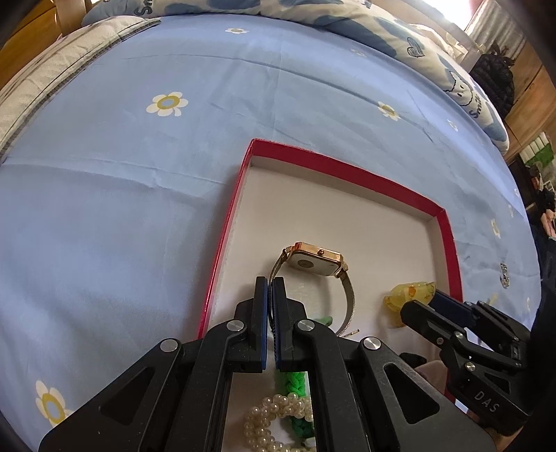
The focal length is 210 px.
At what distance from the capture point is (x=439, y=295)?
125mm

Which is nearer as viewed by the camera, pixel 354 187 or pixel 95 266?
pixel 95 266

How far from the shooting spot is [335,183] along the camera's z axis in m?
0.173

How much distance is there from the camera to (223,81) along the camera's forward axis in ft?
0.694

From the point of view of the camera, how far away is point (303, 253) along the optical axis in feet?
0.407

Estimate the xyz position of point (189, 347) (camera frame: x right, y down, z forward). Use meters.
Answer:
(-0.030, 0.046, 0.070)

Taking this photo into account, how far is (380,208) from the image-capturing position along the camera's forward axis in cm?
17.8

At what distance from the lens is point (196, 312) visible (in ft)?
0.377

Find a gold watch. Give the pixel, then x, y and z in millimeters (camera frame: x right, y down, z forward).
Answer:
(315, 261), at (29, 20, 128)

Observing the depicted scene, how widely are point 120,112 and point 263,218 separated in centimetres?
20.0

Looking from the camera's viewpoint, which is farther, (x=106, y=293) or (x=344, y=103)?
(x=344, y=103)

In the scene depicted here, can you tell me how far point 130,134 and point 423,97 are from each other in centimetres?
63.1

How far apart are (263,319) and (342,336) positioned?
7.4 centimetres

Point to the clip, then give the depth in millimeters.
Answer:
[410,294], 124 millimeters

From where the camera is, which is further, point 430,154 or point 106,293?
point 430,154

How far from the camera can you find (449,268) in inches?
5.99

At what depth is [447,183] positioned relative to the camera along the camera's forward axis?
231 millimetres

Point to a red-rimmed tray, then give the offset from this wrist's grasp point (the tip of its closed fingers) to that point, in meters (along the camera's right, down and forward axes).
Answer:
[348,166], offset (0.065, -0.086, 0.030)

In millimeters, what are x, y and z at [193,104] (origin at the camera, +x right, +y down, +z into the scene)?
(-78, -129, 187)

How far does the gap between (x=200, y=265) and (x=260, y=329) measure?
0.065 m
